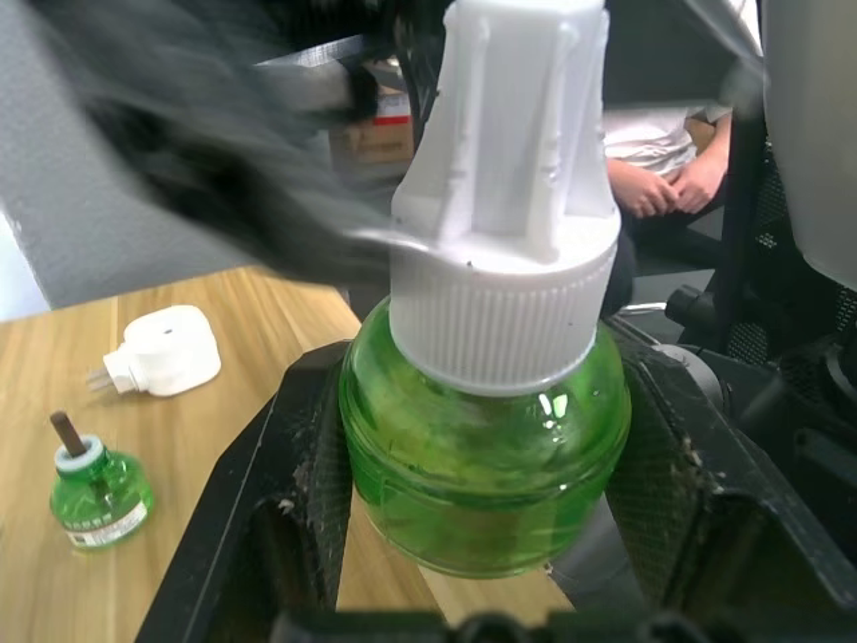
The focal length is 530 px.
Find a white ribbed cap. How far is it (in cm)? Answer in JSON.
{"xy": [496, 311], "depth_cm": 5.5}
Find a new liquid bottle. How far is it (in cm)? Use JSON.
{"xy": [486, 407], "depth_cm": 6.1}
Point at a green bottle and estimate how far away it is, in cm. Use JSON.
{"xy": [102, 498], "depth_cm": 25.8}
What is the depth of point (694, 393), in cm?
7.0
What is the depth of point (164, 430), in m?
0.339
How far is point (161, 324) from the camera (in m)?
0.354
